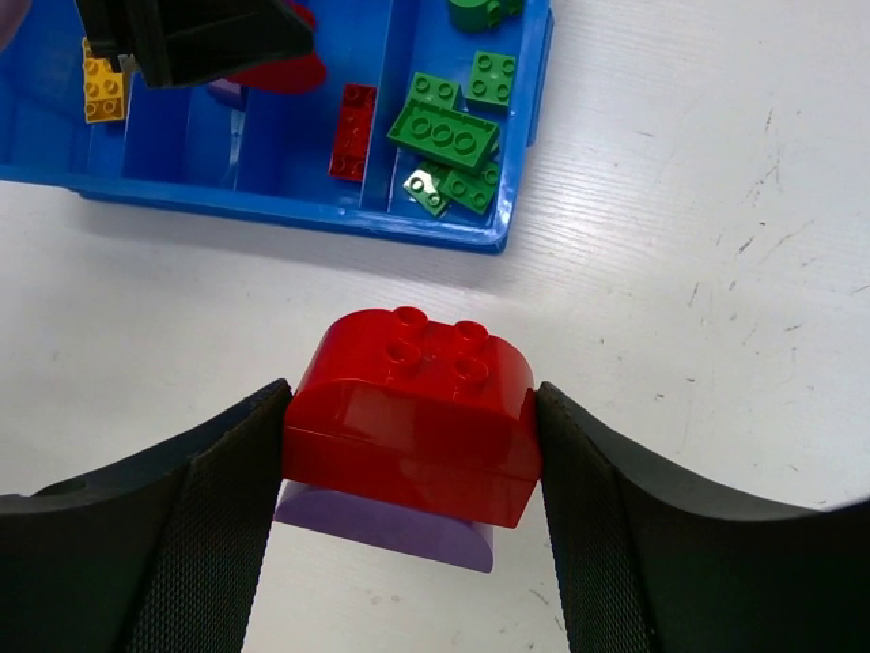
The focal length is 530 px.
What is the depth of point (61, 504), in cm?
6.4
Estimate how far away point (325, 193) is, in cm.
38.0
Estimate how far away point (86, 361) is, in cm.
42.2
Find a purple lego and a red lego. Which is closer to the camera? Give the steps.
Purple lego: at (400, 529), depth ~ 14.4 cm
Red lego: at (412, 408), depth ~ 12.1 cm
Compare the depths: 12.1 < 14.4
Closer: red lego
